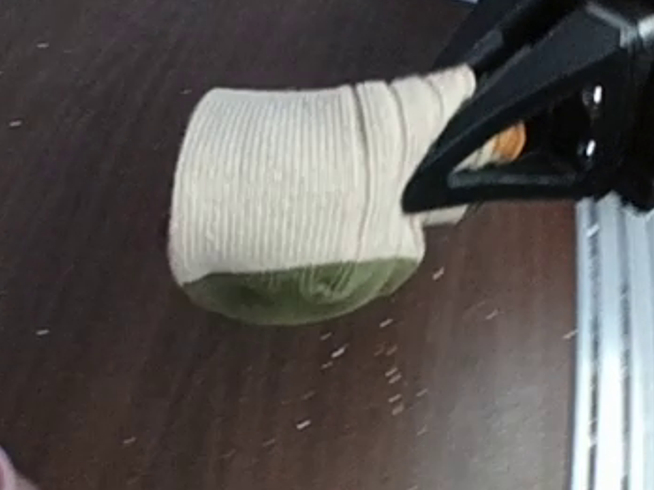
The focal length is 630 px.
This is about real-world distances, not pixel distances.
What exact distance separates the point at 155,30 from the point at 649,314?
568 mm

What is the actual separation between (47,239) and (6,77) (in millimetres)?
219

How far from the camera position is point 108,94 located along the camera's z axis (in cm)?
58.9

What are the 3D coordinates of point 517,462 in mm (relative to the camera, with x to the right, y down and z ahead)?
(137, 161, 430)

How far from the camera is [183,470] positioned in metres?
0.41

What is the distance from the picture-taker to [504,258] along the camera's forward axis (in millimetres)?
522

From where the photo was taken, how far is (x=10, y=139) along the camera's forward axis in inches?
21.83

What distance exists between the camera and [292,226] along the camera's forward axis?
14.9 cm

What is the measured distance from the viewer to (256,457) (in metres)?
0.42

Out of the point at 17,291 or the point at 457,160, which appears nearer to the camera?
the point at 457,160

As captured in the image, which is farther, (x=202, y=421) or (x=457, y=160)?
(x=202, y=421)

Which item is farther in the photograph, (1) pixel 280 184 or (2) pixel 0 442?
(2) pixel 0 442

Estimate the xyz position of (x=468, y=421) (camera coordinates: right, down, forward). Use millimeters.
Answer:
(103, 131, 446)

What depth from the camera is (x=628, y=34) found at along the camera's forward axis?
0.508ft

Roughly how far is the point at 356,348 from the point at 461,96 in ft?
1.07

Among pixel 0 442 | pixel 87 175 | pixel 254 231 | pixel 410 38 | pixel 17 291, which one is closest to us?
pixel 254 231

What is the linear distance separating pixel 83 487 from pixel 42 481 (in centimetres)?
3.2

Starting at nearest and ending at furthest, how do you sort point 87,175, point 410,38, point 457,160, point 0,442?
1. point 457,160
2. point 0,442
3. point 87,175
4. point 410,38

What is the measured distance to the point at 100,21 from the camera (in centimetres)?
64.5

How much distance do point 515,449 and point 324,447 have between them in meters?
0.14

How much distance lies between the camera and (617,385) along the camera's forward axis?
0.46 m

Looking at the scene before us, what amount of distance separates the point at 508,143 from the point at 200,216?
0.324 feet

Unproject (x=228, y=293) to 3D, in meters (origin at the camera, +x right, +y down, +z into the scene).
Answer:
(-0.025, 0.012, 0.156)
